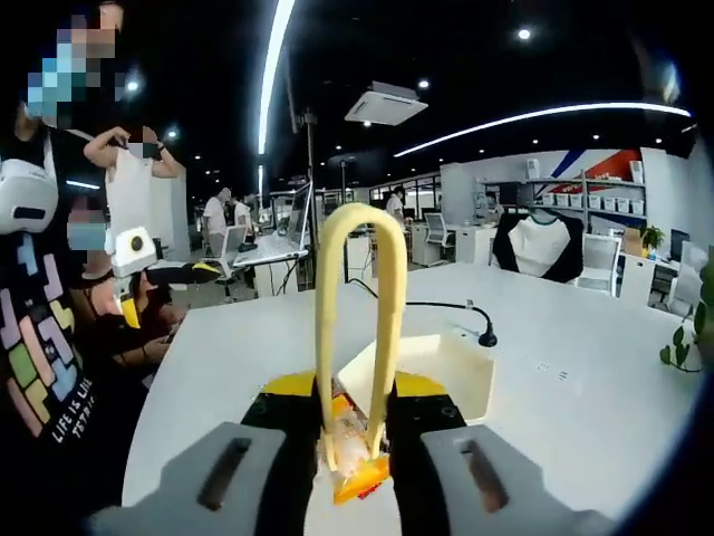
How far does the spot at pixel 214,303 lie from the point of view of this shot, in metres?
2.69 m
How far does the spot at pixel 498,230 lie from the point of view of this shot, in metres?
0.99 m
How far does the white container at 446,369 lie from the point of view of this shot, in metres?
0.32 m
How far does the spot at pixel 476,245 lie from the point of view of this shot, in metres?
3.04 m
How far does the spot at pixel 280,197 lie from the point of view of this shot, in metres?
4.65 m
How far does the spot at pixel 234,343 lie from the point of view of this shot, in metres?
0.43 m
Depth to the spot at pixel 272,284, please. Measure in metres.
2.04 m
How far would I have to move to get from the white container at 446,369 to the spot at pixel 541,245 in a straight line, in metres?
0.85 m
